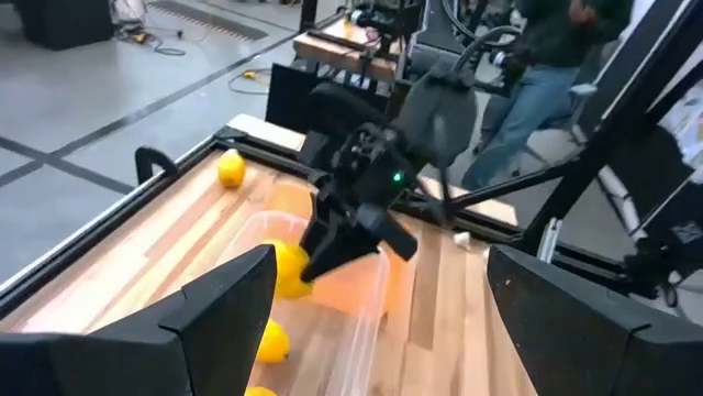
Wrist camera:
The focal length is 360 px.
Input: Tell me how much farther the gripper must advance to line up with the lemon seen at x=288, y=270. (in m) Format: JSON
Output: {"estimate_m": 0.212}
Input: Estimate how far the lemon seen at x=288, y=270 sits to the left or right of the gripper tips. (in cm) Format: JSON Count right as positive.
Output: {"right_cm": -7.6}
